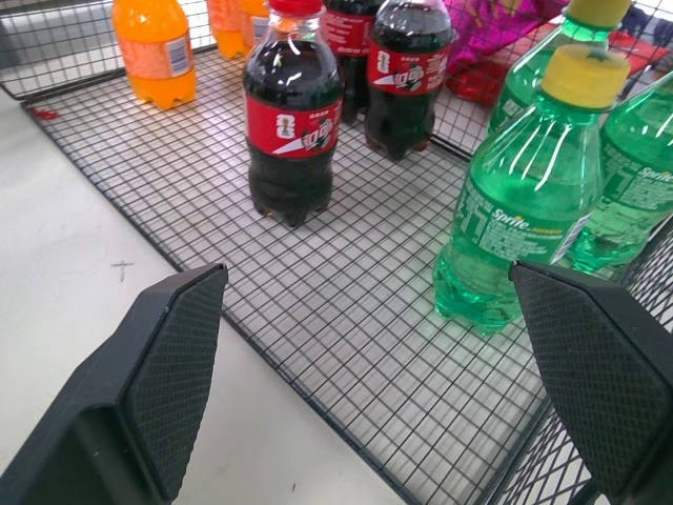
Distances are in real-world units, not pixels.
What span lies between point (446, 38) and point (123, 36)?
0.267 metres

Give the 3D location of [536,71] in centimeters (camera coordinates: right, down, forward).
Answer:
(12.5, -11.0, 25.2)

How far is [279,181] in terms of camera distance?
0.923 ft

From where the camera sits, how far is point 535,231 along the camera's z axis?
0.639 ft

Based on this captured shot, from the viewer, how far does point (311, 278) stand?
0.943 ft

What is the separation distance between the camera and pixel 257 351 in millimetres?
246

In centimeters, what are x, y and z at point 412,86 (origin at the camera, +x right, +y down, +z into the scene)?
(6.2, -12.6, 31.8)

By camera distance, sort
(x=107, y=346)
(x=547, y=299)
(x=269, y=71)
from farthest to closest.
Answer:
(x=269, y=71)
(x=547, y=299)
(x=107, y=346)

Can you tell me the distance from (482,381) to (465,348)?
0.022 meters

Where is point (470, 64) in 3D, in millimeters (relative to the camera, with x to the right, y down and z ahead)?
(150, -201, 447)

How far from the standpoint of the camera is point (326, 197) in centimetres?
30.9

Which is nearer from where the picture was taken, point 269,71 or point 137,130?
point 269,71

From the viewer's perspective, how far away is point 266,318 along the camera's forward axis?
0.861ft

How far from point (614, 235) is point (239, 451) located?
0.269 m

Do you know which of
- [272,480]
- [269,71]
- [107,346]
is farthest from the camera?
[269,71]

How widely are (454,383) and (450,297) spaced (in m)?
0.051

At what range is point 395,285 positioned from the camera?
29.0 centimetres

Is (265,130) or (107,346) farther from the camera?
(265,130)

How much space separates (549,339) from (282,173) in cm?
21.6

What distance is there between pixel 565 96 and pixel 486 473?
18.3 cm

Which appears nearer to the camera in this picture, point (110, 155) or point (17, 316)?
point (17, 316)

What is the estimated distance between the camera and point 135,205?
31.6 cm

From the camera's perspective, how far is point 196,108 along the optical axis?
414 millimetres
